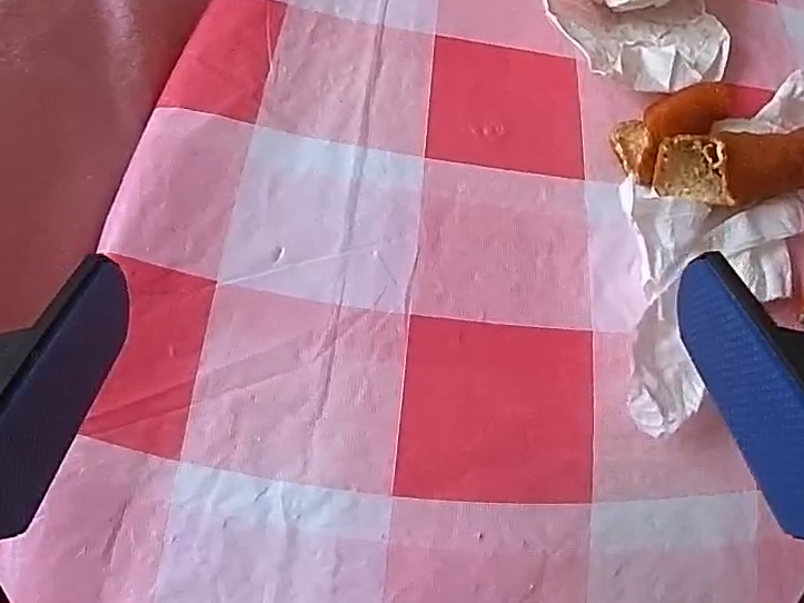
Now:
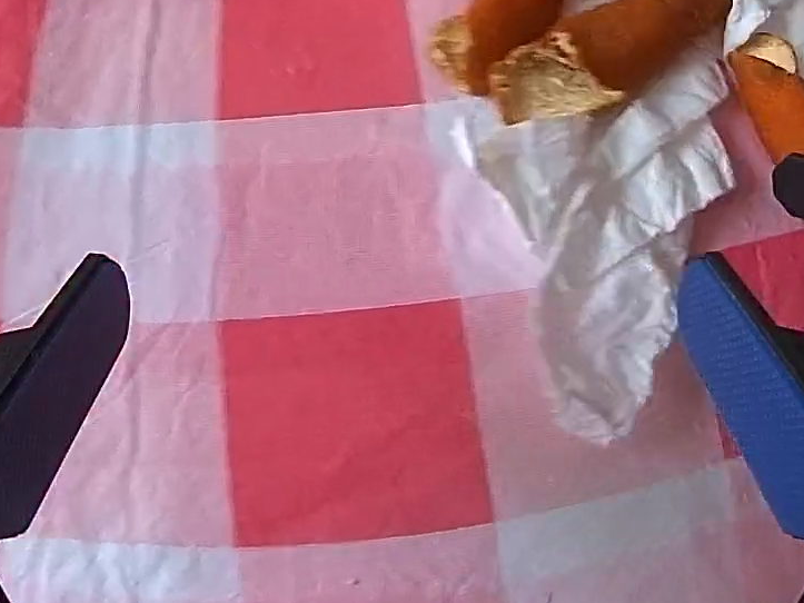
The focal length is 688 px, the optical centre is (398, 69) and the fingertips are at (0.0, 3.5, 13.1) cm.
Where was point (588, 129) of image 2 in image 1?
[707, 217]
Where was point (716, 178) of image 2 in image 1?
[780, 285]
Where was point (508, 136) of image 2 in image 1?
[655, 201]
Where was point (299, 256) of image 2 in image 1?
[479, 277]
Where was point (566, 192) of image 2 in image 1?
[683, 253]
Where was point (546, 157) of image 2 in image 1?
[675, 224]
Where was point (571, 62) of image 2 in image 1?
[712, 162]
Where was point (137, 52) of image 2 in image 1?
[360, 86]
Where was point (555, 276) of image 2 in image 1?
[656, 307]
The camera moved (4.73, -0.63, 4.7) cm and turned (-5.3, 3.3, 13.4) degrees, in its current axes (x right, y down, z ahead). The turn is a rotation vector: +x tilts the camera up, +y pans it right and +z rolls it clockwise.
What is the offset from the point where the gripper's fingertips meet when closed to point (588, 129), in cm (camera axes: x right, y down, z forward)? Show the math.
Same point in image 1: (707, 217)
Lens distortion: too large to triangulate
Estimated depth ≈ 16.1 cm
Right of the camera ≈ 4.6 cm
Down from the camera ≈ 1.4 cm
From the fingertips = (right, down, depth) - fingertips = (4.6, 1.4, 16.1) - (0.0, 3.5, 13.1) = (4.6, -2.1, 3.0) cm
Between the fingers? no
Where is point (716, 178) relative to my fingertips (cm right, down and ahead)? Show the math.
Same point in image 1: (780, 285)
Lens distortion: too large to triangulate
Estimated depth ≈ 16.2 cm
Right of the camera ≈ 8.2 cm
Down from the camera ≈ 2.8 cm
From the fingertips = (right, down, depth) - fingertips = (8.2, 2.8, 16.2) - (0.0, 3.5, 13.1) = (8.2, -0.7, 3.1) cm
Between the fingers? no
